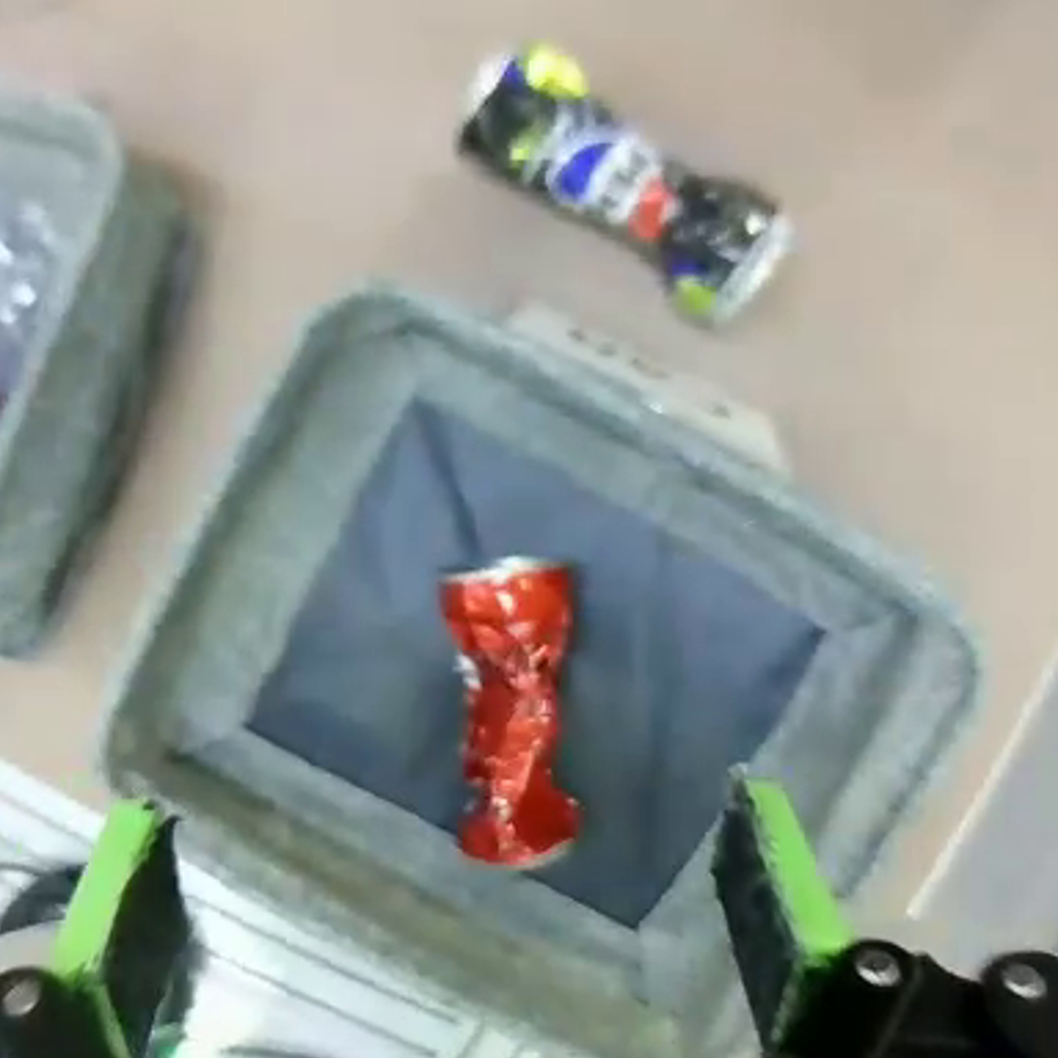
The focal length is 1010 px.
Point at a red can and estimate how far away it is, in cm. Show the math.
Position in the image: (508, 610)
Edges: (505, 560), (514, 866)
Size in the image = √((514 - 505)² + (866 - 560)²) = 306 px
Real size ≈ 12.1 cm
Distance from the camera = focal length · real size / size in the image = 1010 · 12.1 / 306 = 39.9 cm
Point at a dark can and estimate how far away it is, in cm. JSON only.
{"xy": [714, 235], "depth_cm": 34.9}
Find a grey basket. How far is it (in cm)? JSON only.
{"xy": [643, 996], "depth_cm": 42.6}
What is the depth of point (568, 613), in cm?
37.9
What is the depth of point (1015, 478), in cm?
39.9
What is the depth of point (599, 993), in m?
0.419
